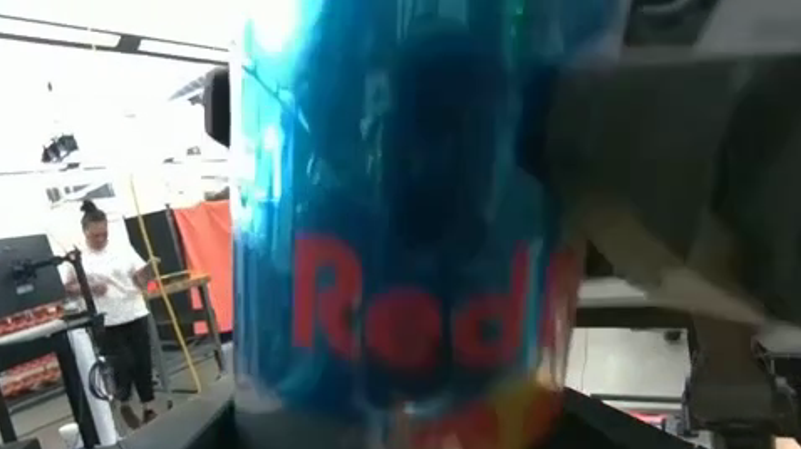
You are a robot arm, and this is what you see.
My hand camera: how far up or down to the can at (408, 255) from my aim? Around 1.5 in up, I think.
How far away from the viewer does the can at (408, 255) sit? Estimated at 2.7 in.
